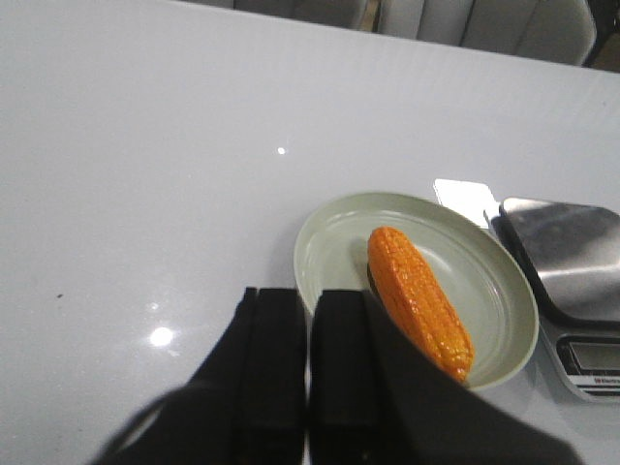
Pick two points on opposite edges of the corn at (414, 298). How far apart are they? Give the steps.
Actual size ≈ 13.3 cm
Edges: (375, 230), (462, 380)
Size in pixels = √((462 - 375)² + (380 - 230)²) = 173 px
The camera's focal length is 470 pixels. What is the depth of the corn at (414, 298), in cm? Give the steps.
Depth = focal length · actual size / size in pixels = 470 · 13.3 / 173 = 36.1 cm
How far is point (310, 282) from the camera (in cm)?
37.4
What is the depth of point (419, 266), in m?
0.366
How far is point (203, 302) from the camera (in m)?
0.356
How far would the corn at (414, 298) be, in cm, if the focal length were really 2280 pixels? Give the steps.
Depth = focal length · actual size / size in pixels = 2280 · 13.3 / 173 = 175.3 cm
